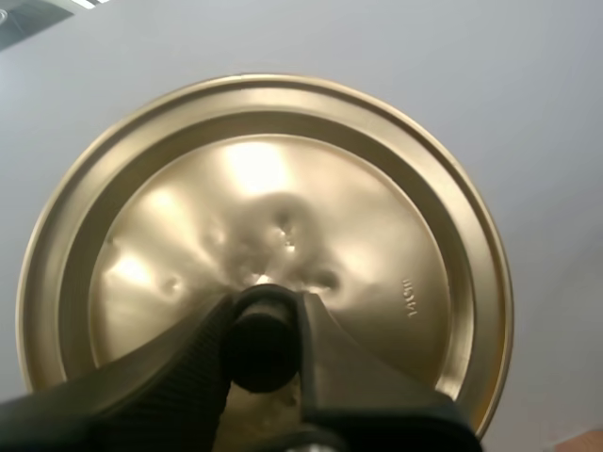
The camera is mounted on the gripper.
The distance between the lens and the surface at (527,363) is 50.6 cm.
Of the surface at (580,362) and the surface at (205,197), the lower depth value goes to the surface at (205,197).
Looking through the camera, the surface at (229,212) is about 16.0 cm away.
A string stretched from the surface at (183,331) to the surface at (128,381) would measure 2.7 cm.
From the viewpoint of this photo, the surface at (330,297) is 15.9 cm away.
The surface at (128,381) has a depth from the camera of 6.7 cm.
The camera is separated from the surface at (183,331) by 9.4 cm.
